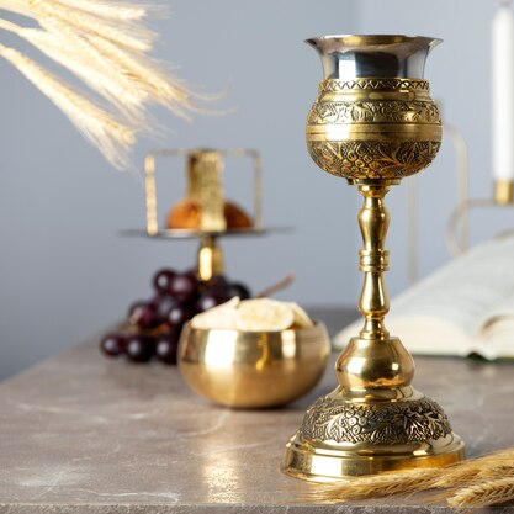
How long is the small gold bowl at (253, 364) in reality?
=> It measures roughly 0.09 metres.
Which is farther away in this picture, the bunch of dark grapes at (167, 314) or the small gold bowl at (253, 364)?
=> Looks like the bunch of dark grapes.
